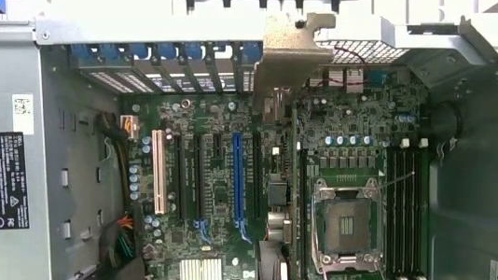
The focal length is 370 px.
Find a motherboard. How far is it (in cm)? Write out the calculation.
Pixel: (218, 173)
Endpoints: (135, 231), (426, 200)
Span in the image = √((426 - 135)² + (231 - 200)²) = 293 px
Real span ≈ 31.1 cm
Distance = focal length · real span / span in the image = 370 · 31.1 / 293 = 39.3 cm
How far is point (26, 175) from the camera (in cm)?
24.0
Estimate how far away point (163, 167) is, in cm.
38.2
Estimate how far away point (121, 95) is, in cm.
37.9
